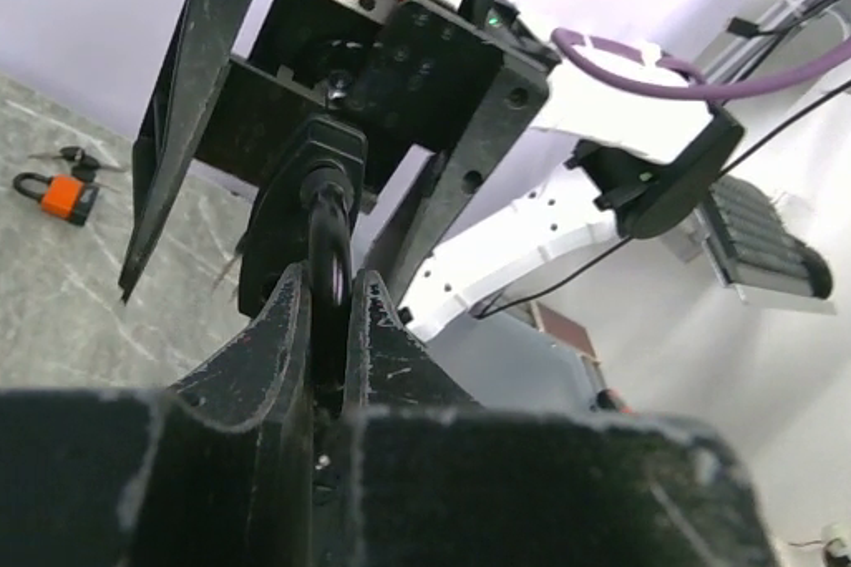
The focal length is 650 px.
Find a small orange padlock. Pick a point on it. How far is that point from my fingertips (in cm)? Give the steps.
Where the fingertips would meet: pixel (342, 282), depth ≈ 14.9 cm
Small orange padlock: pixel (62, 196), depth ≈ 60.0 cm
Ahead = object depth - fingertip depth = 60.0 - 14.9 = 45.1 cm
Right of the fingertips ≈ -27.8 cm
Down from the fingertips ≈ -2.5 cm
Distance = √(ahead² + right² + down²) = √(45.1² + (-27.8)² + (-2.5)²) = 53.0 cm
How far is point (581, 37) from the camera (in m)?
0.403
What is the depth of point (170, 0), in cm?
70.2
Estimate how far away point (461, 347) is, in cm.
85.2
